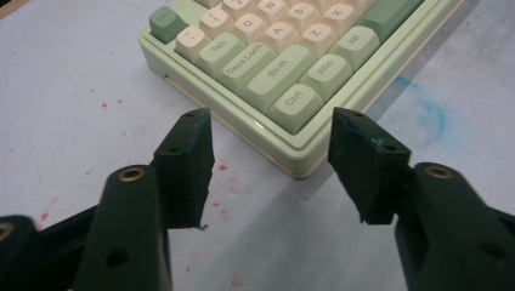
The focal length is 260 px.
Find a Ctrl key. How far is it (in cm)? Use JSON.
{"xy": [299, 104], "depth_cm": 12.0}
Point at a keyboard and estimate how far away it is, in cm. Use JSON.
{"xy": [272, 61], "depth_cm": 13.6}
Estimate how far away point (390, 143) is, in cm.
7.8
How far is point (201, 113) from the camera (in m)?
0.099
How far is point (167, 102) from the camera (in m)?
0.179
